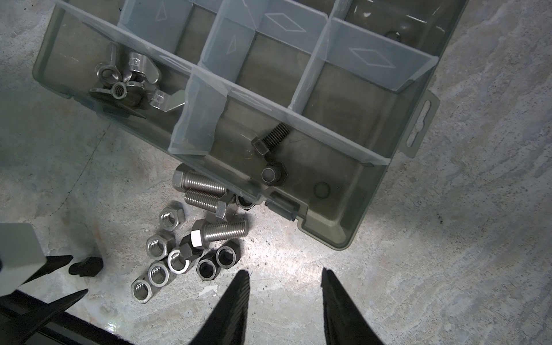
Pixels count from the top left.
Query: distance camera the black nut located at <228, 253>
Reply in plain English.
Result: As far as I can tell, the black nut located at <228, 253> is 192 millimetres from the camera.
Query: By how much, and which way, is the black nut located at <228, 253> off to the side of the gripper? Reply in plain English.
Result: Seen from the wrist camera, the black nut located at <228, 253> is offset from the fingertips by 51 millimetres to the left.
